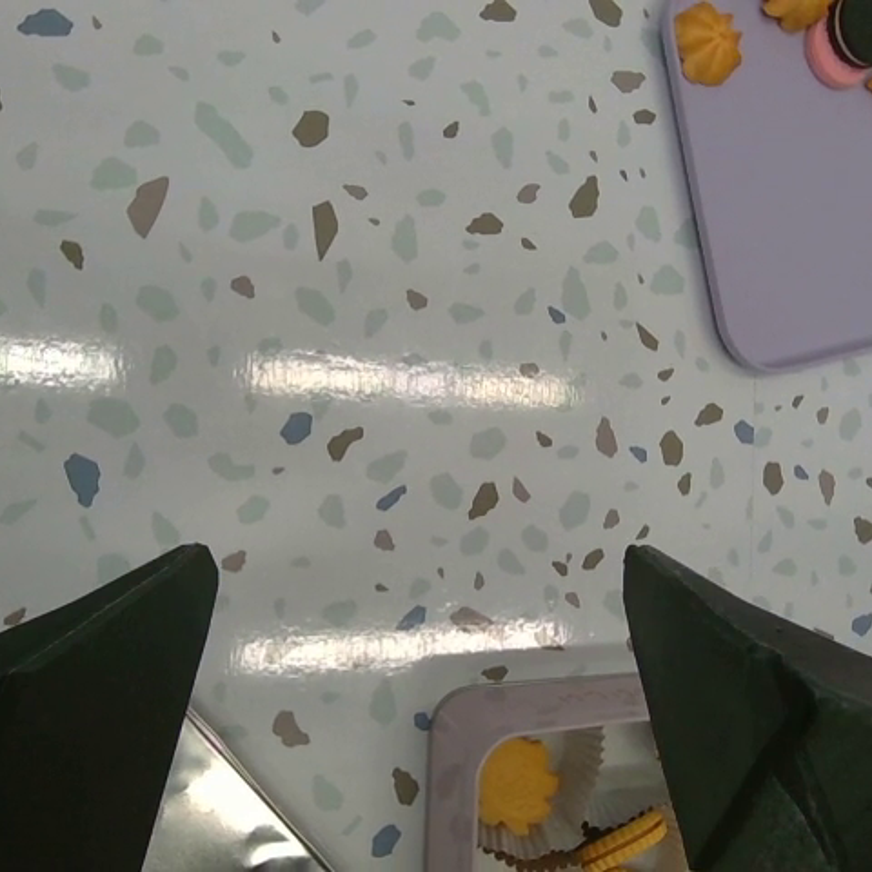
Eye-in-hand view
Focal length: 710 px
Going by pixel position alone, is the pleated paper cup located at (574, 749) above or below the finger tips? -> below
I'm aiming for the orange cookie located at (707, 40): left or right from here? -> right
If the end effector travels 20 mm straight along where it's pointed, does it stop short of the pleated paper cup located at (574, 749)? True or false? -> true
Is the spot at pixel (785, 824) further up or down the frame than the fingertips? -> down
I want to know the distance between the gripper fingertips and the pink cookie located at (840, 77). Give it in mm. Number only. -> 418
